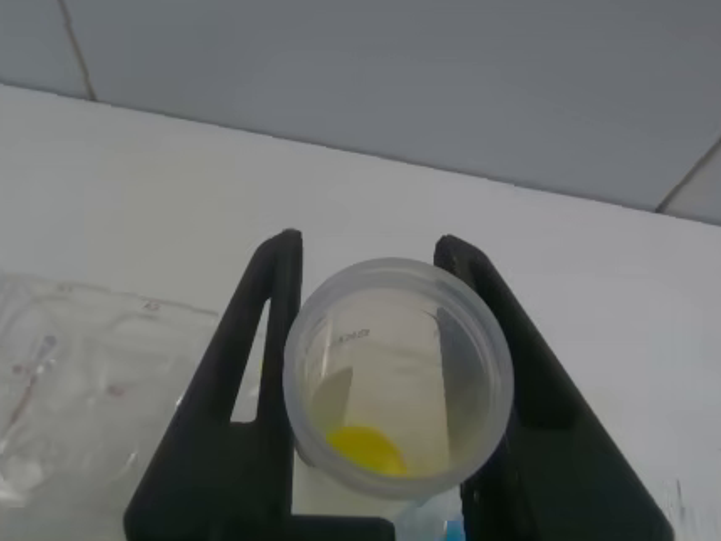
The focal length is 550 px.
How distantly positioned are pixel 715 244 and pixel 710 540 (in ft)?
0.63

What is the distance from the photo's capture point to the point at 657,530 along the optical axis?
0.07 meters

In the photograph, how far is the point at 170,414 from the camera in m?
0.20

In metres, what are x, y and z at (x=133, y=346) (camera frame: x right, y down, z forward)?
(-0.088, 0.030, 0.205)

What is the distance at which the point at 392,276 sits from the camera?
0.09 m

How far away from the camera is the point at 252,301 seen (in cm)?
10.0

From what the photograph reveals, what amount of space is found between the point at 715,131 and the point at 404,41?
0.19 m

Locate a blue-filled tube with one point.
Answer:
(436, 533)

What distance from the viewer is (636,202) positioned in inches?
14.88

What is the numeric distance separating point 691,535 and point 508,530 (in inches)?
9.99

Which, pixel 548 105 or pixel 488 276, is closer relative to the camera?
pixel 488 276

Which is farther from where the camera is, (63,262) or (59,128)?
(59,128)

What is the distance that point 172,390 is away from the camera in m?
0.20

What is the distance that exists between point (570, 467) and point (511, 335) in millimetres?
25

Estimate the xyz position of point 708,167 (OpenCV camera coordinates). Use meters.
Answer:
(0.212, -0.063, 0.348)

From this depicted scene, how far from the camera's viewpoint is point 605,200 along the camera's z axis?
0.38 meters

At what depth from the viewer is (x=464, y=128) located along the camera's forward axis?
34.8 cm
